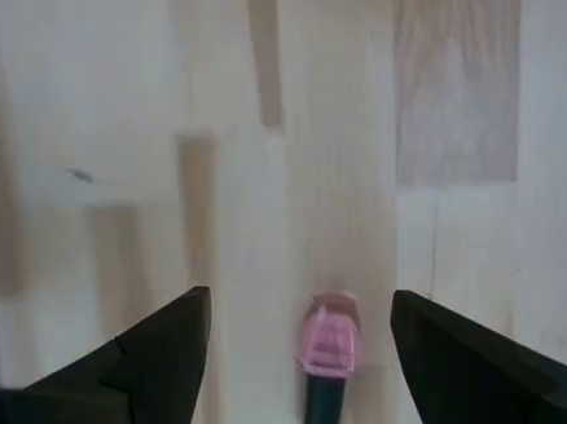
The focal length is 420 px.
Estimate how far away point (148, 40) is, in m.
0.164
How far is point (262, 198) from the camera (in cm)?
16.8
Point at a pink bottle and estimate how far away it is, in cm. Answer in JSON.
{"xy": [329, 350], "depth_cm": 16.0}
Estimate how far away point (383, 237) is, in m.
0.166
